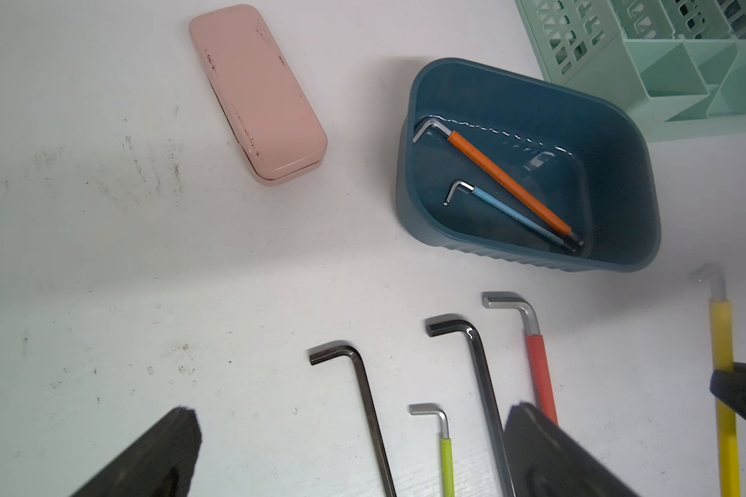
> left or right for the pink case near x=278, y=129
left
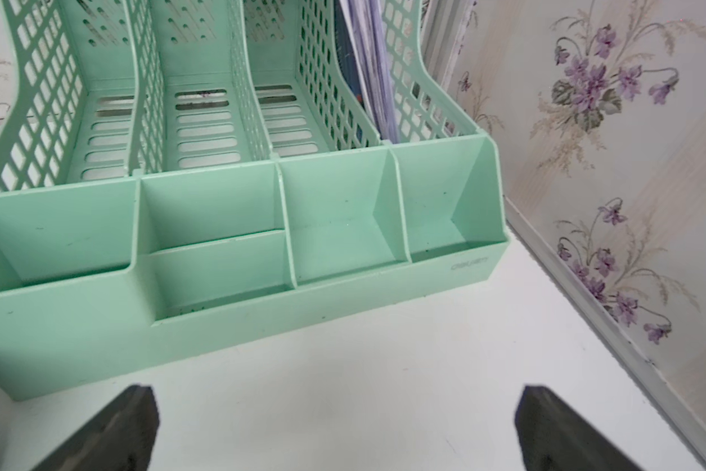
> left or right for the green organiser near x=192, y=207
left
